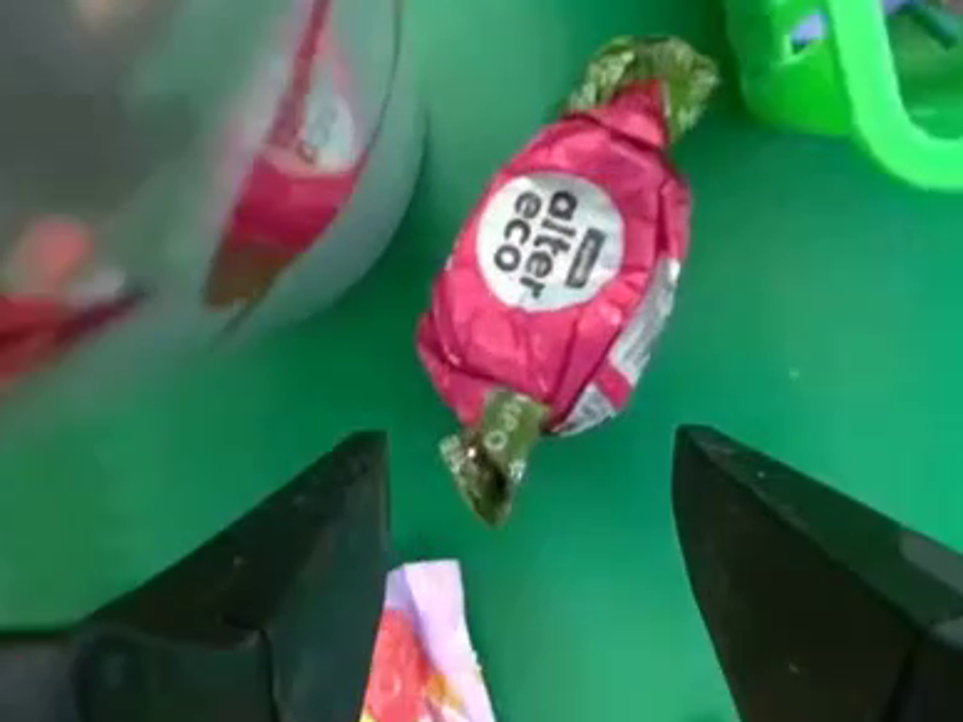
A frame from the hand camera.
The breadth of the pink Alter Eco sweet at x=557, y=269 is about 32 millimetres.
The span of the pink Alter Eco sweet at x=557, y=269 along its longest direction is 73 millimetres.
Seen from the camera, the pink Alter Eco sweet at x=557, y=269 lies at a depth of 114 millimetres.
